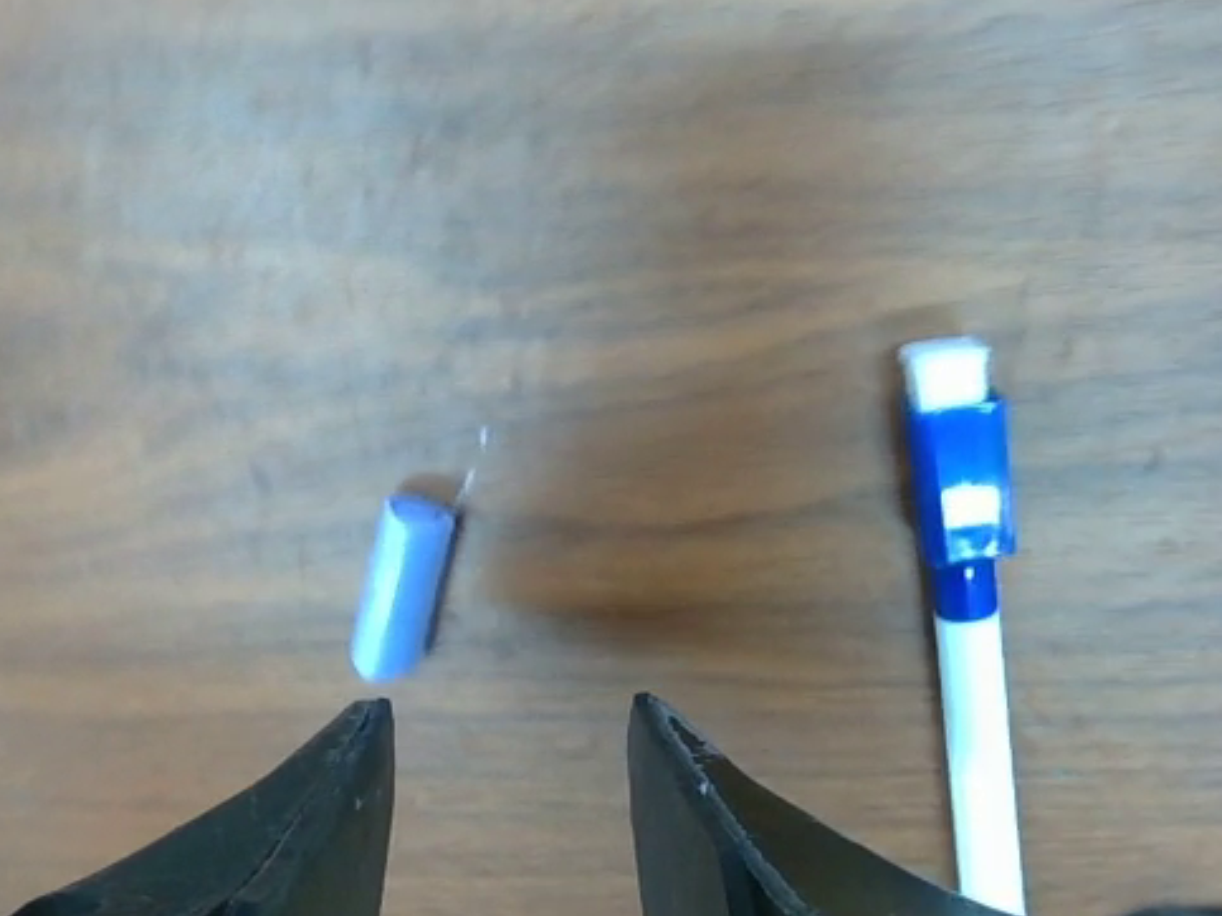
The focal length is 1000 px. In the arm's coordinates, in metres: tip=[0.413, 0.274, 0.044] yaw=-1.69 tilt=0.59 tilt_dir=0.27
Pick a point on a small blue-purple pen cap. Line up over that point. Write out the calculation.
Small blue-purple pen cap: pixel (413, 537)
Spot straight below the gripper: (549, 652)
Offset right in the picture ≈ -0.020 m
Offset up in the picture ≈ 0.023 m
Picture right, in the arm's axes = (cos(yaw), sin(yaw)) = (cos(-1.69), sin(-1.69)) = (-0.119, -0.993)
Picture up, in the arm's axes = (-sin(yaw), cos(yaw)) = (0.993, -0.119)
Move = offset right * picture right + offset up * picture up = -0.020 * (-0.119, -0.993) + 0.023 * (0.993, -0.119) = (0.025, 0.017) m
Goal = tip + move = (0.413, 0.274) + (0.025, 0.017) = (0.438, 0.291) m
Distance to move = sqrt(0.025^2 + 0.017^2) = 0.030 m
Already lined up (within 0.02 m)? 0.030 >= 0.02, so no
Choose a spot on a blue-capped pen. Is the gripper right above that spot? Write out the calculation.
Blue-capped pen: pixel (955, 411)
Spot straight below the gripper: (549, 652)
Offset right in the picture ≈ 0.059 m
Offset up in the picture ≈ 0.046 m
Picture right, in the arm's axes = (cos(yaw), sin(yaw)) = (cos(-1.69), sin(-1.69)) = (-0.119, -0.993)
Picture up, in the arm's axes = (-sin(yaw), cos(yaw)) = (0.993, -0.119)
Move = offset right * picture right + offset up * picture up = 0.059 * (-0.119, -0.993) + 0.046 * (0.993, -0.119) = (0.039, -0.064) m
Goal = tip + move = (0.413, 0.274) + (0.039, -0.064) = (0.452, 0.210) m
Distance to move = sqrt(0.039^2 + (-0.064)^2) = 0.075 m
Lined up (within 0.02 m)? 0.075 >= 0.02, so no
